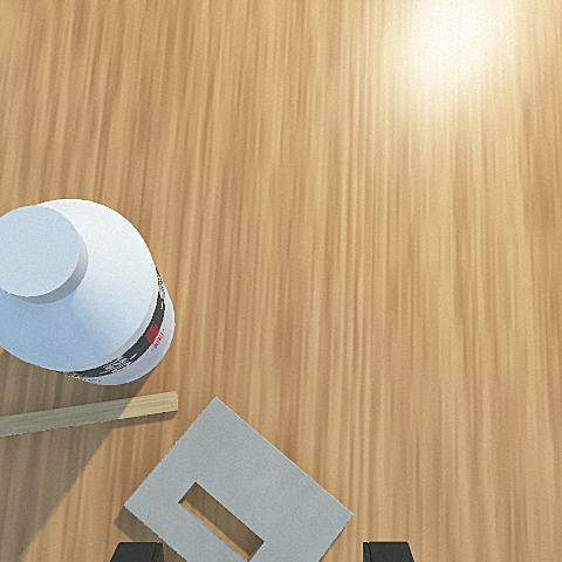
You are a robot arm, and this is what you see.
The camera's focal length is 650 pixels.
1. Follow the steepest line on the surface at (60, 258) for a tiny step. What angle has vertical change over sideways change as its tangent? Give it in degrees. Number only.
0
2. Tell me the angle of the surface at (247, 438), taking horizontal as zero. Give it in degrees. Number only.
0
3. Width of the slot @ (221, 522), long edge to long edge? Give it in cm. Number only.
1.3
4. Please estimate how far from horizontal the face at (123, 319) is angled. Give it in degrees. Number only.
55
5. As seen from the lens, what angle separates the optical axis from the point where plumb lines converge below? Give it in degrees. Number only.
13
